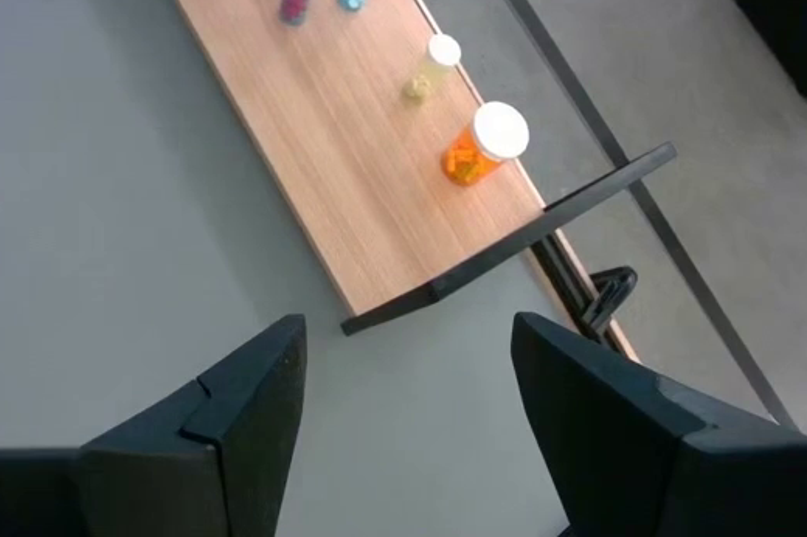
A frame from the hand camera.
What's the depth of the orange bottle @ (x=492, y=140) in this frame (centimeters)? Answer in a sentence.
The depth of the orange bottle @ (x=492, y=140) is 36.2 centimeters.
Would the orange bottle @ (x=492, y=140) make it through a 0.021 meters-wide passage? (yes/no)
No.
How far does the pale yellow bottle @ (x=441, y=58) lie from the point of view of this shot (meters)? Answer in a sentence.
The pale yellow bottle @ (x=441, y=58) lies at roughly 0.374 meters from the camera.
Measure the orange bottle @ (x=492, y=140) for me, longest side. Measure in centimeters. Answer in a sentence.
The estimate for the length of the orange bottle @ (x=492, y=140) is 7.1 centimeters.
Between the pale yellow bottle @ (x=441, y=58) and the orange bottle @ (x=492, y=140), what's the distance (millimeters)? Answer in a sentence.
The straight-line distance between the pale yellow bottle @ (x=441, y=58) and the orange bottle @ (x=492, y=140) is 74 millimeters.
